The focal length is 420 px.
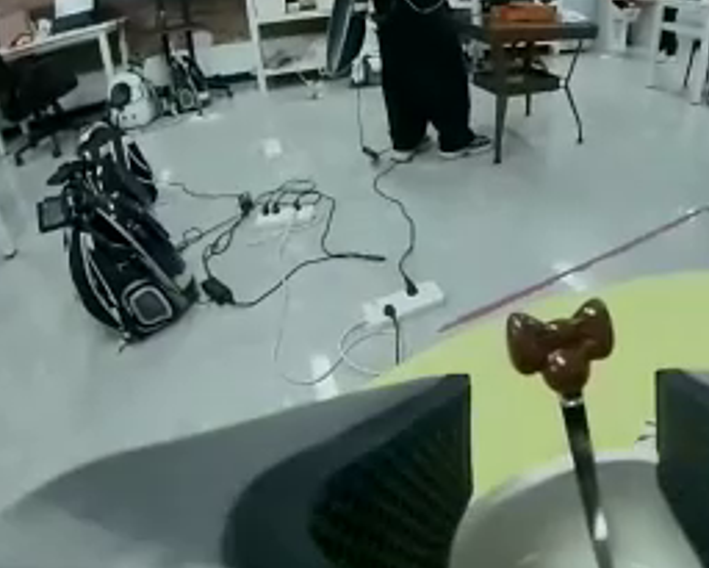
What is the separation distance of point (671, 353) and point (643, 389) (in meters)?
0.030

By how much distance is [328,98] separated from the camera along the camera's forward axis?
2.861 meters

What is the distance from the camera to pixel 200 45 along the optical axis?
10.794 ft

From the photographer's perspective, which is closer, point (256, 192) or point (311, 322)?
point (311, 322)

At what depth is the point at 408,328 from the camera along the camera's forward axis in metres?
1.226

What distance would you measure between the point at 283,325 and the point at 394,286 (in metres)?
0.344

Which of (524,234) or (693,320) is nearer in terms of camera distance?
(693,320)

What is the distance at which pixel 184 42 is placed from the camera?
326.8 centimetres

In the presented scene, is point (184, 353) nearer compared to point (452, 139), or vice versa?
point (184, 353)

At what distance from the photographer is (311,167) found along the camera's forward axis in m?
2.074

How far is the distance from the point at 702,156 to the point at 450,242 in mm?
1421

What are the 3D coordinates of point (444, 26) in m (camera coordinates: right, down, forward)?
(0.295, -1.038, 1.494)

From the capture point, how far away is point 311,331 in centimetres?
129.5

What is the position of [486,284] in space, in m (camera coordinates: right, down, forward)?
(0.393, 0.011, 1.279)

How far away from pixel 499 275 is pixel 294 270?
2.229 ft

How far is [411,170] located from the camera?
1889mm

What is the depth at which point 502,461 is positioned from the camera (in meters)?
0.183
